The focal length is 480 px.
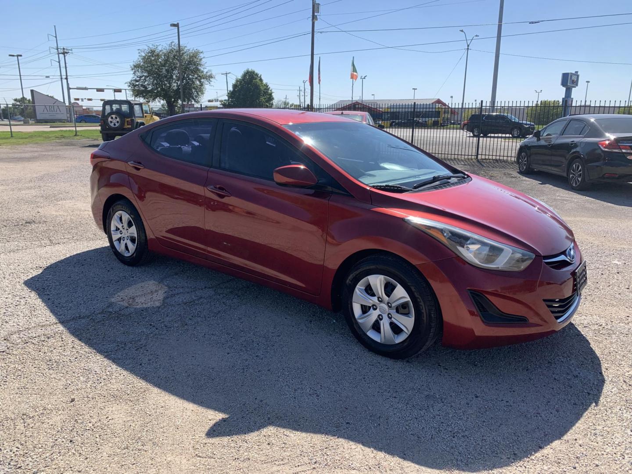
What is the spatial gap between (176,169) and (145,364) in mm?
1872

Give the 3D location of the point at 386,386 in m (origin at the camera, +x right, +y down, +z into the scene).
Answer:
(0.45, 0.95, 3.04)

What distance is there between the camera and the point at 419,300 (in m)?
3.05

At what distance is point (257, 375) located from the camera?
314 cm

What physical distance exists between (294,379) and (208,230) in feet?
5.34

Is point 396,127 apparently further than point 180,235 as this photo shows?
Yes

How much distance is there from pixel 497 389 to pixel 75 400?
101 inches

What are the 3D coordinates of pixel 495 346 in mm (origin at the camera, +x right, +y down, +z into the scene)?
(1146, 695, 3061)

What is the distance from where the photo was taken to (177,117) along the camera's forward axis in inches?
183

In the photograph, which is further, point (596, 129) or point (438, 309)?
point (596, 129)

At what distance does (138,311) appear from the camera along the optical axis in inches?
159

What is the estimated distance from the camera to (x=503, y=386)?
10.0ft

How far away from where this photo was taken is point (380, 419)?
8.96ft

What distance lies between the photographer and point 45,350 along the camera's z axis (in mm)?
3398

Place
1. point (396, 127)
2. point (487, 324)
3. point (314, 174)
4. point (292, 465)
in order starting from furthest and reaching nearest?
point (396, 127)
point (314, 174)
point (487, 324)
point (292, 465)

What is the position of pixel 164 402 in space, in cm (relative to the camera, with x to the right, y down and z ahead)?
(-90, 98, 286)

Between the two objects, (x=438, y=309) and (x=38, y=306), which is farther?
(x=38, y=306)

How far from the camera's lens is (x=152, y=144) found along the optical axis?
4762 millimetres

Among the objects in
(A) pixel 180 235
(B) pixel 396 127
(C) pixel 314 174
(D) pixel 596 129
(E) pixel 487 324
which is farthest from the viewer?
(B) pixel 396 127

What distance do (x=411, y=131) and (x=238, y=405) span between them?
18372mm

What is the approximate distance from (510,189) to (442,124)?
24.4m

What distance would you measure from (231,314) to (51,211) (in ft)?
17.1

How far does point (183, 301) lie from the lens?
4.26m
